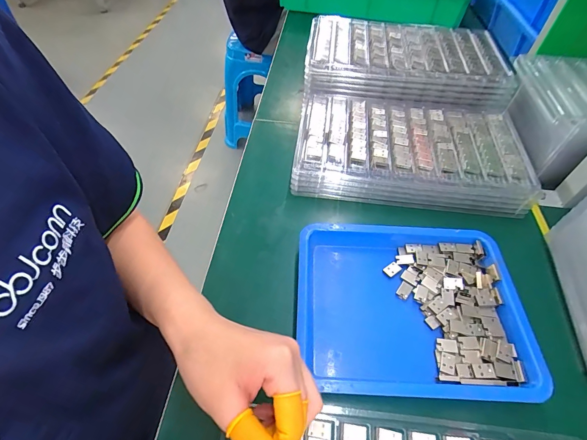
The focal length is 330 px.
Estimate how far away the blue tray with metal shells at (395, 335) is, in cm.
32.8
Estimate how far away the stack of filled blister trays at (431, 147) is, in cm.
45.3
